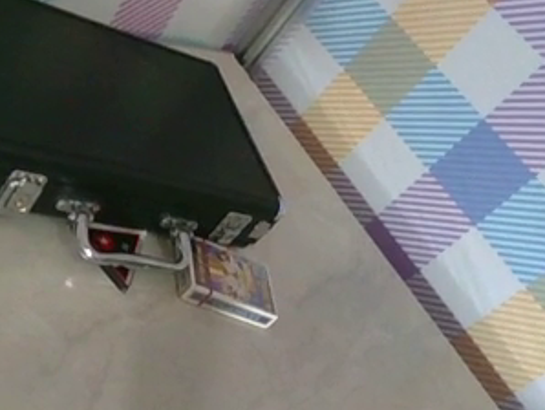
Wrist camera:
Q: i need the depth for the spot at pixel (267,136)
A: The depth is 870 mm.
Q: Please tell me the depth of the spot at pixel (511,313) as seen from the camera.
A: 857 mm.
Q: How far is it from the spot at pixel (331,310) over to the spot at pixel (267,136)?
A: Around 256 mm.
Q: Depth reading at the spot at pixel (364,46)?
A: Somewhere near 947 mm.
Q: Depth of the spot at pixel (331,310) from the viewer?
A: Roughly 703 mm from the viewpoint.
Q: Is the spot at pixel (538,33) further back in the scene than the spot at pixel (284,337)? (yes/no)
A: Yes.
Q: I'd like the distance from the camera to the spot at pixel (361,202).
A: 960 mm, roughly.
